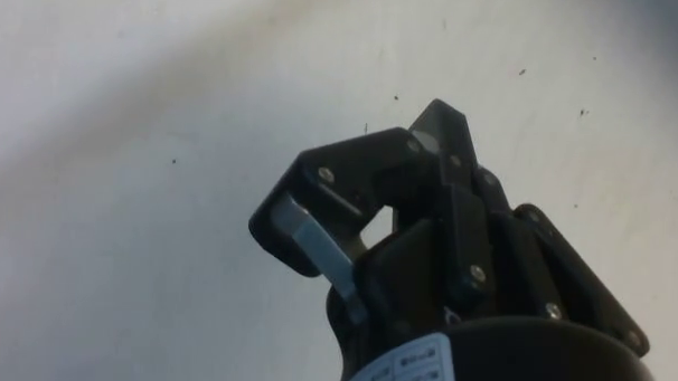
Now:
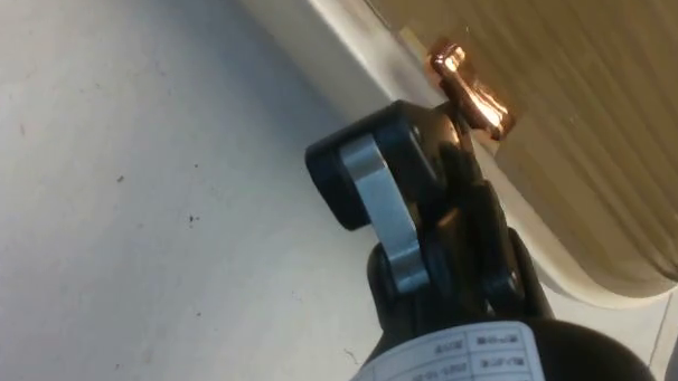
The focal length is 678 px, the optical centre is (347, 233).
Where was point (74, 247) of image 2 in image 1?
[474, 136]
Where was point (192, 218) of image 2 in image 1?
[583, 112]
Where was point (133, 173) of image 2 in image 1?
[536, 65]
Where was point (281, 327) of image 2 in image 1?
[656, 224]
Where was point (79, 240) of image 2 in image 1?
[480, 130]
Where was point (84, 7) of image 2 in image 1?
out of view
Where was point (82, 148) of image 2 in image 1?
[493, 41]
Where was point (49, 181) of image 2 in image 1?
[461, 74]
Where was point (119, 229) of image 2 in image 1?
[515, 120]
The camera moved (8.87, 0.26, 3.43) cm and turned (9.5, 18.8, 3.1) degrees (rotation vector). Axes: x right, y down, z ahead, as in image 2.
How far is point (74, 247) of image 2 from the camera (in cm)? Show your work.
Match in image 1: (474, 136)
Lens distortion: small
Corrected for the turn = (474, 136) rotated by (-9.5, -18.8, -3.1) degrees = (247, 250)
Shift in x = 247 − 74 = 173 px
Pixels from centre = 247 − 347 = -100 px
Depth = (focal length × move right − pixels from centre × move ahead) ÷ shift = (678 × 8.87 − (-100) × 3.43) ÷ 173 = (6013.86 − (-343)) ÷ 173 = 6356.86 ÷ 173 = 36.7 cm
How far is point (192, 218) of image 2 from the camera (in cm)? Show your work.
Match in image 1: (583, 112)
Lens distortion: small
Corrected for the turn = (583, 112) rotated by (-9.5, -18.8, -3.1) degrees = (346, 224)
Shift in x = 346 − 192 = 154 px
Pixels from centre = 346 − 347 = -1 px
Depth = (focal length × move right − pixels from centre × move ahead) ÷ shift = (678 × 8.87 − (-1) × 3.43) ÷ 154 = (6013.86 − (-3.43)) ÷ 154 = 6017.29 ÷ 154 = 39.1 cm
